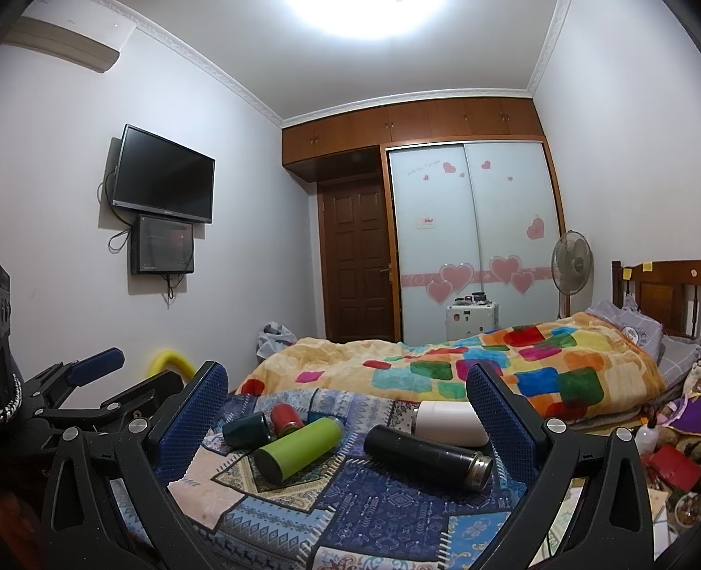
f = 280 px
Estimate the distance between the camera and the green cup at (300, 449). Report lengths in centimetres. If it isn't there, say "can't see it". ~39 cm.
